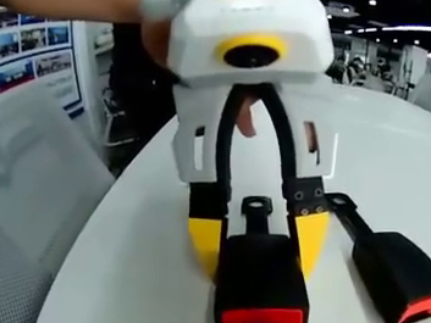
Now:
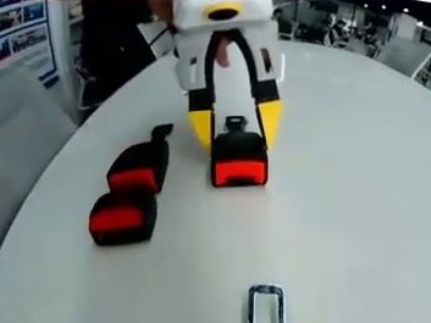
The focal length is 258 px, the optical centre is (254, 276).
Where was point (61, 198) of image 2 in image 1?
[112, 307]
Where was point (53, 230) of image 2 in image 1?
out of view
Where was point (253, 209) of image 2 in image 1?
out of view
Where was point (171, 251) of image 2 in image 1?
out of view
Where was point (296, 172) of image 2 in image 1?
out of view
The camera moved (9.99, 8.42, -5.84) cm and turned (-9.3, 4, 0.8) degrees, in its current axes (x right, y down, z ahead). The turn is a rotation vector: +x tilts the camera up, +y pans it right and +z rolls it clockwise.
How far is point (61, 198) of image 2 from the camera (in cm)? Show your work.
Match in image 1: (112, 307)
Lens distortion: too large to triangulate
Depth by eye: about 21.6 cm
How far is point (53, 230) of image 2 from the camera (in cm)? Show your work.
Match in image 1: out of view, so can't triangulate
Depth by eye: about 19.1 cm
